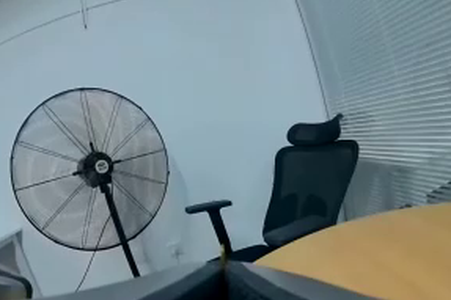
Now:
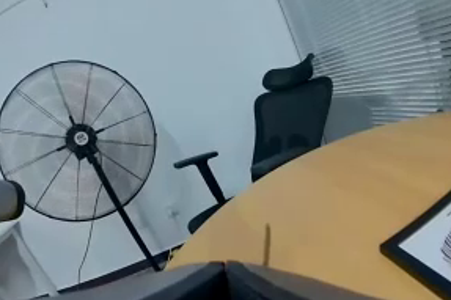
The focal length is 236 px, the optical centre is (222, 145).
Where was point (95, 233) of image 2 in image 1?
[95, 263]
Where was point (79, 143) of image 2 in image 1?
[98, 171]
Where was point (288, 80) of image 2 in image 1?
[313, 138]
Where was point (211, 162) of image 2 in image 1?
[223, 211]
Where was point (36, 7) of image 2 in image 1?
[76, 26]
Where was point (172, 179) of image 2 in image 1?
[179, 219]
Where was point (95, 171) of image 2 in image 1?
[105, 202]
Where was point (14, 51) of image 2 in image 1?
[47, 66]
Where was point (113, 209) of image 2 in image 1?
[118, 243]
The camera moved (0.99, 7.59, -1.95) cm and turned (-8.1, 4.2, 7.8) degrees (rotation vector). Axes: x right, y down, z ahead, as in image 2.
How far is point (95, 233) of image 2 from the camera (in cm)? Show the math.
Match in image 1: (95, 263)
Lens distortion: too large to triangulate
Depth ≈ 146.7 cm
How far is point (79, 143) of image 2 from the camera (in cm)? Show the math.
Match in image 1: (98, 171)
Lens distortion: too large to triangulate
Depth ≈ 103.9 cm
